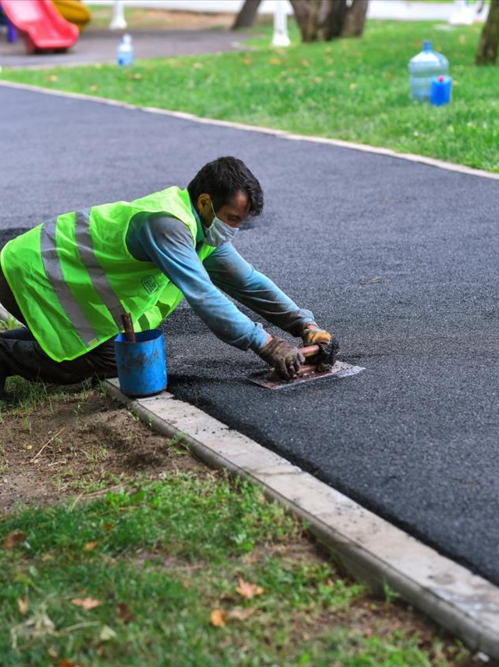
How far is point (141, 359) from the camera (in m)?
4.703
